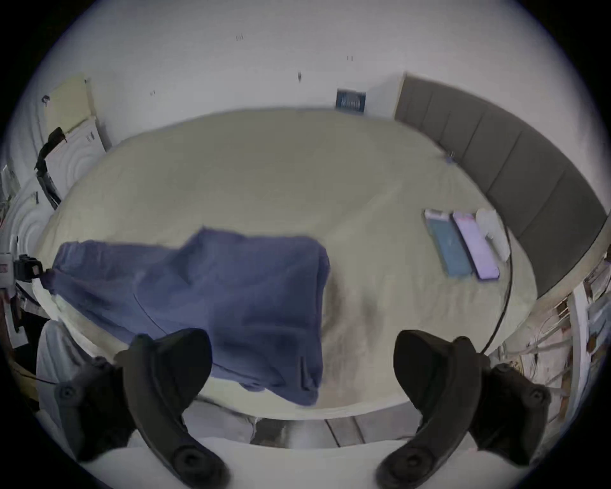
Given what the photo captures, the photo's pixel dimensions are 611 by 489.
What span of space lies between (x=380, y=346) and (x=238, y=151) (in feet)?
1.617

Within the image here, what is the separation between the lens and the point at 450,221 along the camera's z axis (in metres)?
0.297

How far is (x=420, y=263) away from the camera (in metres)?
0.241

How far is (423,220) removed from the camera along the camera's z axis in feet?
0.965

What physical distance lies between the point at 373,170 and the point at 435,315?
0.320 metres

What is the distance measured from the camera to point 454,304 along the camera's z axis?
20.1 cm

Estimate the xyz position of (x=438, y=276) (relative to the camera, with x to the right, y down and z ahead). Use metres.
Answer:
(0.206, 0.049, 0.229)

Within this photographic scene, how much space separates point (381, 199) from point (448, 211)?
17.5 centimetres

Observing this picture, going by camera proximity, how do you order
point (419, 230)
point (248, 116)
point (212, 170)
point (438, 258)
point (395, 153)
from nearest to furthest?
point (438, 258) < point (419, 230) < point (212, 170) < point (395, 153) < point (248, 116)

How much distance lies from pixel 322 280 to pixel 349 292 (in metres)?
0.037

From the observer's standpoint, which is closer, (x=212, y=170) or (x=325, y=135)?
(x=212, y=170)

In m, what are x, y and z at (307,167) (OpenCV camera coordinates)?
(0.004, -0.164, 0.360)

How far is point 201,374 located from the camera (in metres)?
0.073

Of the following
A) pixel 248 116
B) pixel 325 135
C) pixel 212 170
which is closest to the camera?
pixel 212 170

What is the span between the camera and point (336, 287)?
21.5cm

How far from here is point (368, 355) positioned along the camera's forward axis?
0.170 meters

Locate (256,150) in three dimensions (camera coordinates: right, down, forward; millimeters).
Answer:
(-122, -237, 406)

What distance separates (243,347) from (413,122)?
3.393 feet

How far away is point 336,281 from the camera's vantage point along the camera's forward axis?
0.219m

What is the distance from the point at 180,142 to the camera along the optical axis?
1.575 feet

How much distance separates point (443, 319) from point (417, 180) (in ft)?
1.055

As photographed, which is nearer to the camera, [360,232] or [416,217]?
[360,232]

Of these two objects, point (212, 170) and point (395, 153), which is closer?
point (212, 170)
